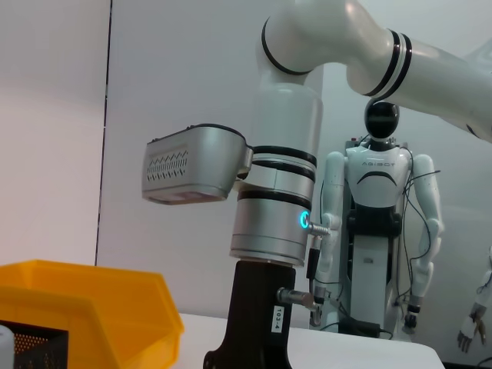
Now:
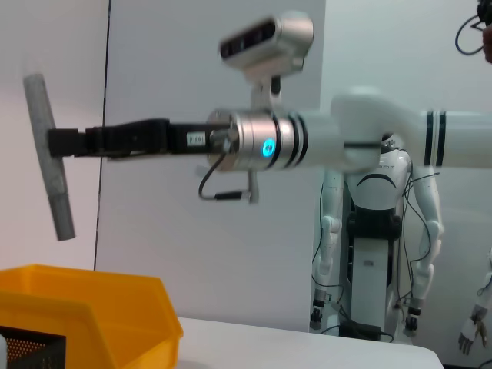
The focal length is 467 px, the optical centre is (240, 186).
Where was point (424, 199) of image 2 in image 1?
[424, 197]
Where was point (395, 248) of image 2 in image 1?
[395, 246]
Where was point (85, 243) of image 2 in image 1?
[86, 239]
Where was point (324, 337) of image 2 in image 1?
[323, 333]
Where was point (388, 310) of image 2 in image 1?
[387, 307]
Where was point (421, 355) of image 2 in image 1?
[420, 352]
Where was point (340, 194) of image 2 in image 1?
[341, 192]
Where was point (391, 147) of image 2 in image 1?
[392, 145]
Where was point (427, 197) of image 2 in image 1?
[427, 195]
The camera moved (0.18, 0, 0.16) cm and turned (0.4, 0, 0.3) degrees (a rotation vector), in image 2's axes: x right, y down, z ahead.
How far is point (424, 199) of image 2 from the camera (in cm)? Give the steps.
Same point in image 1: (424, 197)
Lens distortion: small
With the camera's turn undone = (424, 197) rotated by (-0.4, 0, -0.3) degrees = (424, 199)
Shift in x = 424 - 424 = 0 px, too small to triangulate
Depth by eye ~ 217.9 cm
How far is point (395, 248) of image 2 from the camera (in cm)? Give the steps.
Same point in image 1: (395, 246)
Lens distortion: small
With the camera's turn undone = (395, 246) rotated by (-0.4, 0, -0.3) degrees = (395, 249)
Shift in y = 249 - 248 = 1 px, too small to triangulate
Depth by eye ~ 236.1 cm
